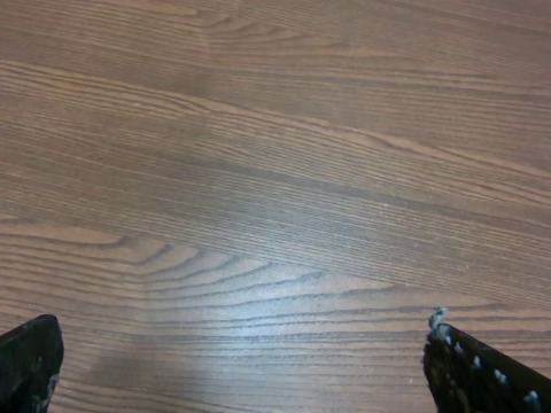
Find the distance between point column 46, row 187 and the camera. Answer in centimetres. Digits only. 32.4
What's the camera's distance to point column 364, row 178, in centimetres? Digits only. 39.2
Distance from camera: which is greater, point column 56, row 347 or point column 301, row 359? point column 301, row 359
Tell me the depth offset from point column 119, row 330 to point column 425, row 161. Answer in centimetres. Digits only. 11.8
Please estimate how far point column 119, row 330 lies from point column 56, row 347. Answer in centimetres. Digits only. 22.8
